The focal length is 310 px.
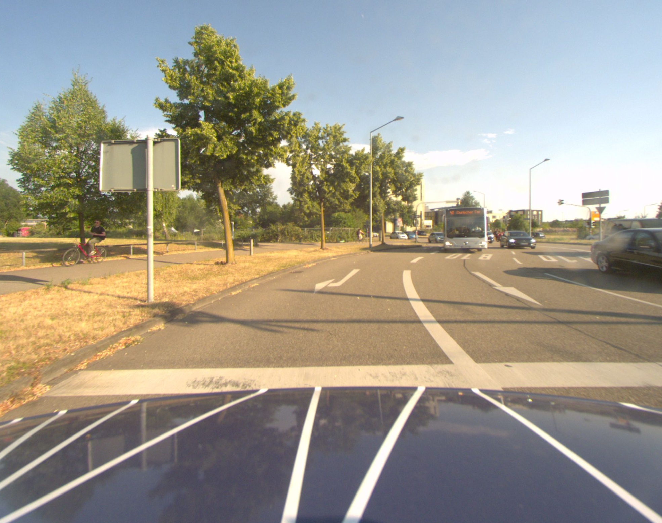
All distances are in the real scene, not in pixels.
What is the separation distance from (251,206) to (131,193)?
17368mm

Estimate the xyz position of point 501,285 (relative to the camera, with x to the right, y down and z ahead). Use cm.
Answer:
(473, 64, 881)

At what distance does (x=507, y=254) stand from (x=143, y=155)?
18.7m

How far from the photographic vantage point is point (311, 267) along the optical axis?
13.9 metres

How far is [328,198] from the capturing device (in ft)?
68.8

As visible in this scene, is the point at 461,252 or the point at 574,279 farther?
the point at 461,252

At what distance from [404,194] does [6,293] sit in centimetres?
2908

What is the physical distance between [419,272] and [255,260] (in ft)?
27.3

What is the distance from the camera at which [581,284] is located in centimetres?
880

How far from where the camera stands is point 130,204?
14838mm

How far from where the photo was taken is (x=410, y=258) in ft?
55.4

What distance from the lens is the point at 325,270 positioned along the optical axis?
1254cm

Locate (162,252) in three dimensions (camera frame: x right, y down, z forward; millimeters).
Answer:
(-10652, -582, 18772)

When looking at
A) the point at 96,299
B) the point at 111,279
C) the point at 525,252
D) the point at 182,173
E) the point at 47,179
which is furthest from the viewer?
the point at 525,252

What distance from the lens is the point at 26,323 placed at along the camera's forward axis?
5274 mm

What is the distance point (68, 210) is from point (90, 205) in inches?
38.6

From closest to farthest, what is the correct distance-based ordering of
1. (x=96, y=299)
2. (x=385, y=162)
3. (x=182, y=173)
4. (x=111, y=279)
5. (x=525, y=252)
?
(x=96, y=299) → (x=111, y=279) → (x=182, y=173) → (x=525, y=252) → (x=385, y=162)

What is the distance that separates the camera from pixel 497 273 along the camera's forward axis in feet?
36.1

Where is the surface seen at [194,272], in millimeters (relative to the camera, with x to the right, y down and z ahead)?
(-5098, 401, 11204)

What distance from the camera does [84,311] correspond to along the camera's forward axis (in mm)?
6165

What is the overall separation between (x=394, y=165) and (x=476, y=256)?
1377 centimetres

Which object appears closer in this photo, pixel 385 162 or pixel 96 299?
pixel 96 299

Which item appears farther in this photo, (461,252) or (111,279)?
(461,252)
